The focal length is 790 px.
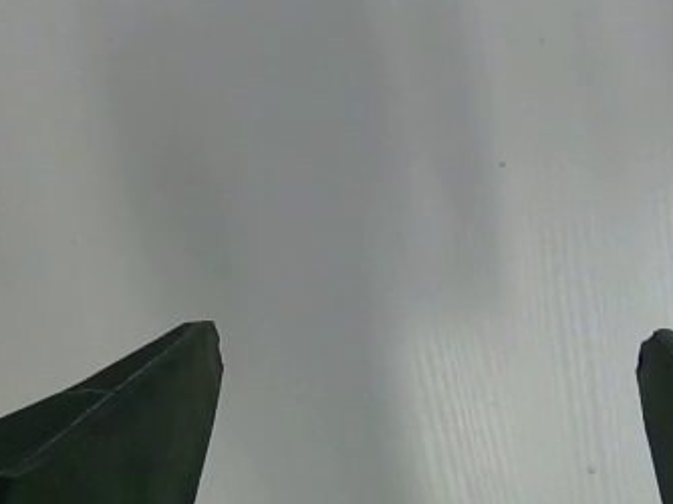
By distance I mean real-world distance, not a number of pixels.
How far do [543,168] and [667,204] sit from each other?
0.183ft

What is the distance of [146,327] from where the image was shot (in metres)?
0.34

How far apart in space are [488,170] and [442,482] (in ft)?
0.44

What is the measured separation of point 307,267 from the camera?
330mm

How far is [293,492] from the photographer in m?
0.34

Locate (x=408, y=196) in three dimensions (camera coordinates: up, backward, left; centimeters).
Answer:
(2.3, -32.5, -3.0)

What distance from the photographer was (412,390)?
1.085 feet

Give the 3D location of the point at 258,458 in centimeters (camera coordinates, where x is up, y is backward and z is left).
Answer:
(-8.7, -33.6, 3.2)

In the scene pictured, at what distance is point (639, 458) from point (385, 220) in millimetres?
150

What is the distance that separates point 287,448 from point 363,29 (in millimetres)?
177

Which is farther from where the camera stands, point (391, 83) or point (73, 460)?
point (391, 83)

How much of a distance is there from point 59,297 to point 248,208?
0.283 ft

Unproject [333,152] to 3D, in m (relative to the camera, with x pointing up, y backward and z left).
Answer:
(0.041, -0.326, 0.001)

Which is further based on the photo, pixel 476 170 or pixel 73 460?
pixel 476 170

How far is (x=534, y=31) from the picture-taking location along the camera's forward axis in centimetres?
31.7

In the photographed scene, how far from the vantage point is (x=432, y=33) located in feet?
1.05

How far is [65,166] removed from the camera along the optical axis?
0.33 metres

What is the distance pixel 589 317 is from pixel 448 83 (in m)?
0.11

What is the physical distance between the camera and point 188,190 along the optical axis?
1.083ft

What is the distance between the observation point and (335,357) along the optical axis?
33.2cm
